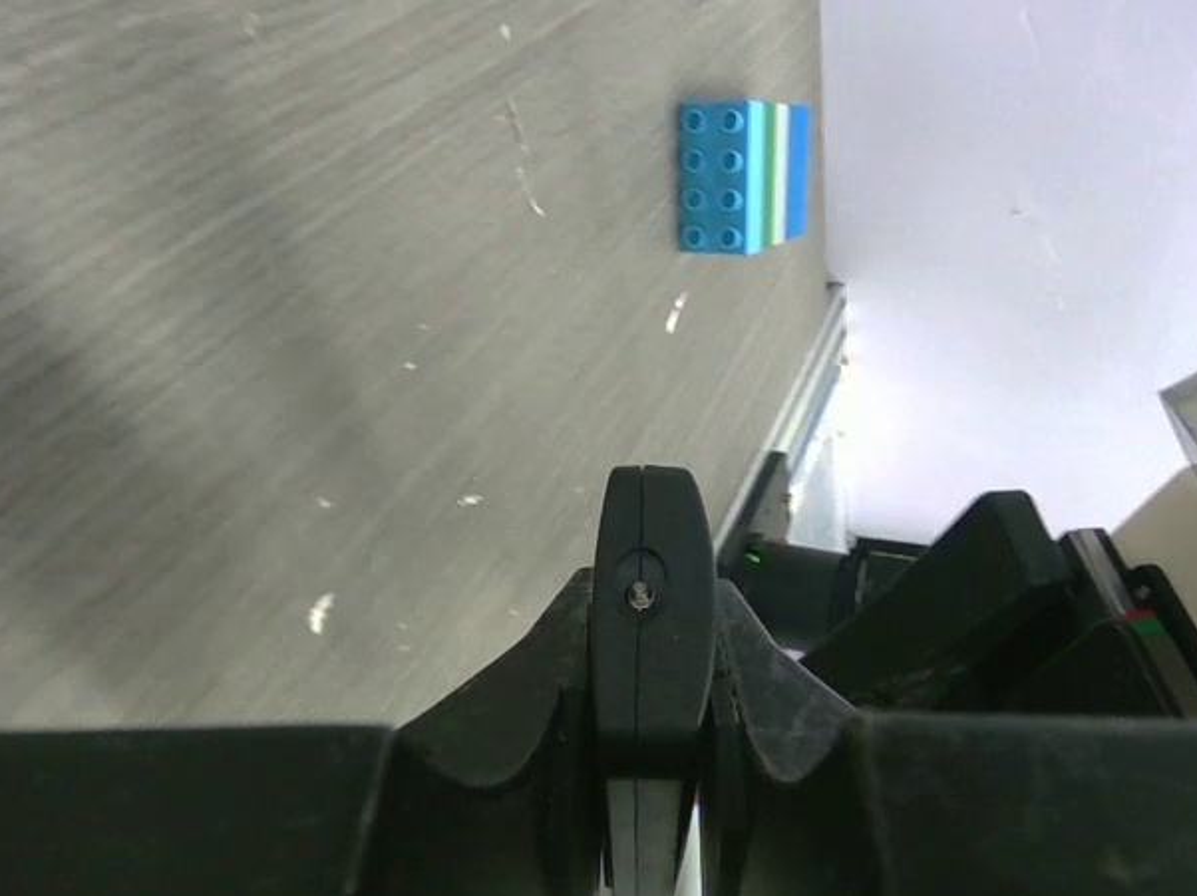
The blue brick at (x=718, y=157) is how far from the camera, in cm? 37 cm
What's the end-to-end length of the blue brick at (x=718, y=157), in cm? 6 cm
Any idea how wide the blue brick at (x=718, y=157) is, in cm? 4 cm
